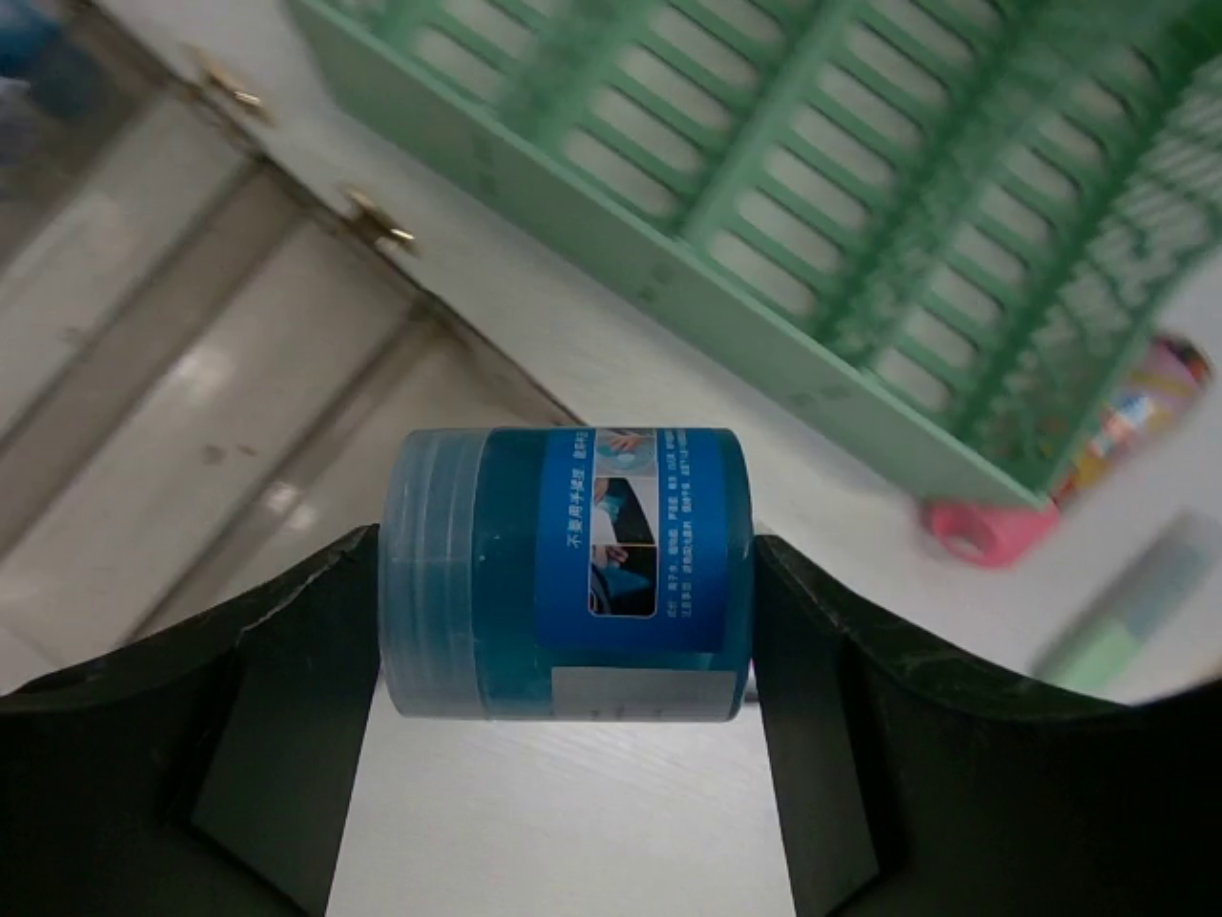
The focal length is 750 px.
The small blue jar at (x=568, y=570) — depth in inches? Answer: 5.0 inches
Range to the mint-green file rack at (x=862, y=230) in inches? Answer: 13.8 inches
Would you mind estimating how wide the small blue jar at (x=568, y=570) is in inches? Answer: 2.6 inches
